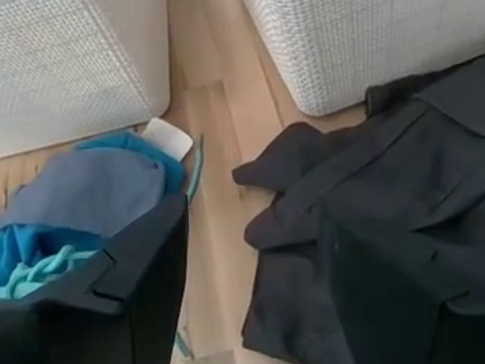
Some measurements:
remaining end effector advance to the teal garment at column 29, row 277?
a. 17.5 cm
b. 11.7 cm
a
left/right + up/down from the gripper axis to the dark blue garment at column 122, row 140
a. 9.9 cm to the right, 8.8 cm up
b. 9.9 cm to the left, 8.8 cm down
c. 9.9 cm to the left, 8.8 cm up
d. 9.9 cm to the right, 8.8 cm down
b
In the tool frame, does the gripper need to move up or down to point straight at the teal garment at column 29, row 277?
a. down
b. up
a
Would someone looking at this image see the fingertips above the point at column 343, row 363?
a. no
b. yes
b
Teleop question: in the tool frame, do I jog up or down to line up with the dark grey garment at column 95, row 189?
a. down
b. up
a
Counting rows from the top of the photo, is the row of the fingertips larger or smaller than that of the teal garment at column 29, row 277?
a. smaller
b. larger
a
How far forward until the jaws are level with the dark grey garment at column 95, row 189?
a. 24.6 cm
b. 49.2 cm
a
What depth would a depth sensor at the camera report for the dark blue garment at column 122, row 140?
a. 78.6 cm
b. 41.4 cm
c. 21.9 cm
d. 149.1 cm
b
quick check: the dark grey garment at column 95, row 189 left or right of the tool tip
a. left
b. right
a
